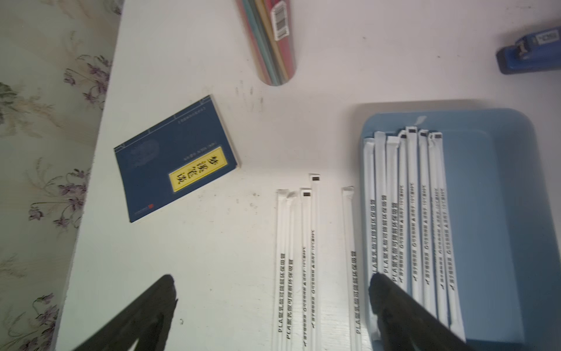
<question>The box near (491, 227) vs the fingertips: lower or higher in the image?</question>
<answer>higher</answer>
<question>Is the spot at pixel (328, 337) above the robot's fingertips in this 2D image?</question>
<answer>no</answer>
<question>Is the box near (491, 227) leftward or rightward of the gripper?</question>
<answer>right</answer>
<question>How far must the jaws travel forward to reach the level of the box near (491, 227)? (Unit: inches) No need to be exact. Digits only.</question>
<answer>5</answer>
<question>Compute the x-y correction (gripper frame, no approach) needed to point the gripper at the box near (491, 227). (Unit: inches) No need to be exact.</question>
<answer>right: 10, down: 3</answer>
